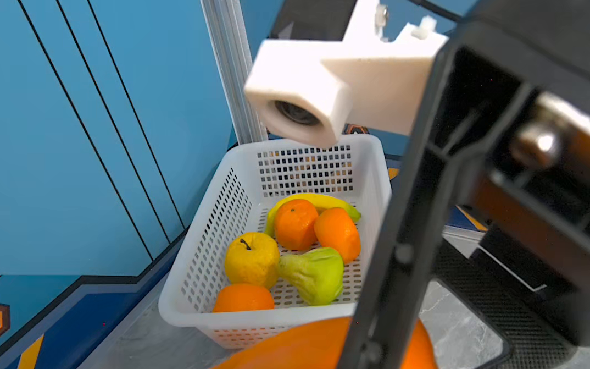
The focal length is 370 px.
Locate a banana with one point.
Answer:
[318, 201]

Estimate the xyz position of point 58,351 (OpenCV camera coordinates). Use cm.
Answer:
(-29.4, 19.8, 49.3)

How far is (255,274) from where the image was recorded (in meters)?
0.48

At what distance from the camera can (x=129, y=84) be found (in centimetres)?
52.7

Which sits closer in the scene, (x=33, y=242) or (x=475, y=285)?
(x=475, y=285)

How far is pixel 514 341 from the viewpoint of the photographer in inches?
5.01

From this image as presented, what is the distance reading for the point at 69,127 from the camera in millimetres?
470

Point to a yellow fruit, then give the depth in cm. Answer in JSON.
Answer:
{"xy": [251, 259], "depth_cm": 48.2}

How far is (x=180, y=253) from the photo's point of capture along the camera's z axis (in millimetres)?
459

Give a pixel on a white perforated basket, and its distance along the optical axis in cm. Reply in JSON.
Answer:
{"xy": [204, 226], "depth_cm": 50.8}

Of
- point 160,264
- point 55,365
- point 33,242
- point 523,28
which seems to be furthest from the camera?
point 160,264

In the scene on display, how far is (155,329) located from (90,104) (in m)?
0.28

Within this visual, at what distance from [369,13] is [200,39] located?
560 millimetres

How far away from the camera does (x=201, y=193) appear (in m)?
0.68

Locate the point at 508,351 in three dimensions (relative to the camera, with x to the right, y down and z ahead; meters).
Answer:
(0.079, 0.058, 0.127)

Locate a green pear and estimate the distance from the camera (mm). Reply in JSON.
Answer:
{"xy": [315, 271], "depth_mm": 452}

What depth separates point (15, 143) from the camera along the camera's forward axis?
0.43m

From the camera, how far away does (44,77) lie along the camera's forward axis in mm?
440

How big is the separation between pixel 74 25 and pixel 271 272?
0.36m
